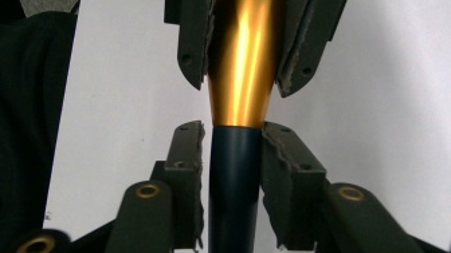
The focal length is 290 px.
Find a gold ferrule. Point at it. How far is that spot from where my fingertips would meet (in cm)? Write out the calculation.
Where the fingertips would meet: pixel (225, 139), depth ≈ 11.2 cm
Gold ferrule: pixel (251, 0), depth ≈ 7.8 cm
Forward = object depth - fingertip depth = 7.8 - 11.2 = -3.4 cm
Right of the fingertips ≈ 0.4 cm
Down from the fingertips ≈ -4.0 cm
Total distance = √(forward² + right² + down²) = √((-3.4)² + 0.4² + (-4.0)²) = 5.3 cm
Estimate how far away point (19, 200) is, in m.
0.21
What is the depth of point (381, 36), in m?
0.19
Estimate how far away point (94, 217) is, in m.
0.14
